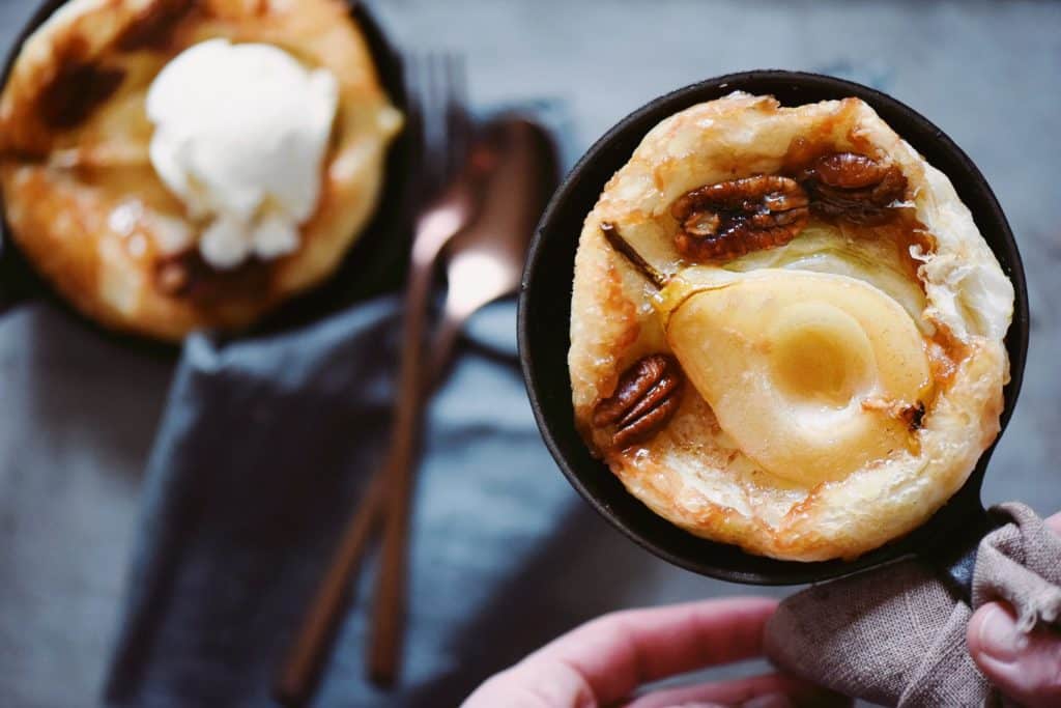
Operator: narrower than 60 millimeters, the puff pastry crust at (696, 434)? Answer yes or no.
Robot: No
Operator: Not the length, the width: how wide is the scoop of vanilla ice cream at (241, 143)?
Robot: 56 millimeters
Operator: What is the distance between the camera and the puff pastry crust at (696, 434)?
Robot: 362 millimeters
